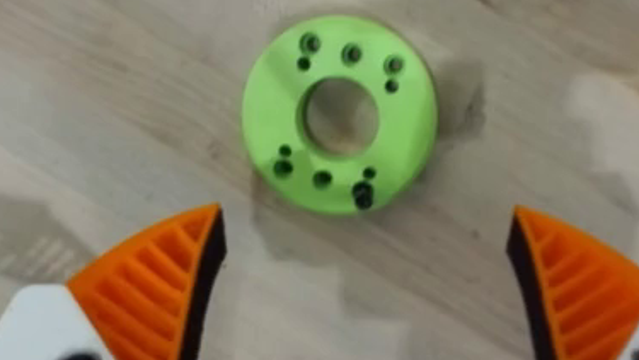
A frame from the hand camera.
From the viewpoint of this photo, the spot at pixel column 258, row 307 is 283 mm away.
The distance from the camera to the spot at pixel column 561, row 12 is 252 mm.
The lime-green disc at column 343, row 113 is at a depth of 256 mm.
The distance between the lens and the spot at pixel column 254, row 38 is 257 mm.
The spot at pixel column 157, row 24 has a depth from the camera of 256 mm.
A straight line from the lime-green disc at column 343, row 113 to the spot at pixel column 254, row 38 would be 46 mm long.
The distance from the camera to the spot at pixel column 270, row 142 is 247 mm.
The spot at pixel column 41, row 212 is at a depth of 275 mm.
